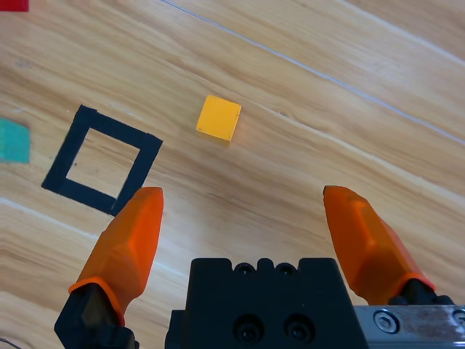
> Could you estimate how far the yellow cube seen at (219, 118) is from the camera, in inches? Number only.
11.7
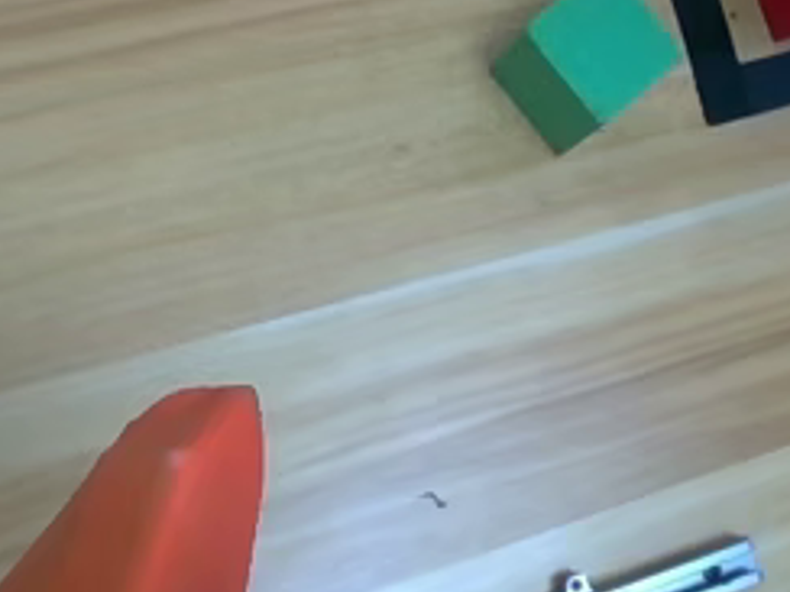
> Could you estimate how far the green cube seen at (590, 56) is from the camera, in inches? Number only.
15.9
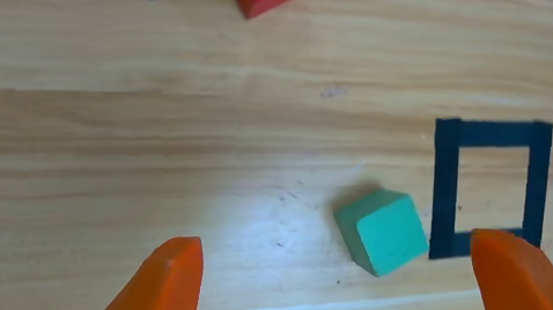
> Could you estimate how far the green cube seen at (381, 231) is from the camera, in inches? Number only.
11.0
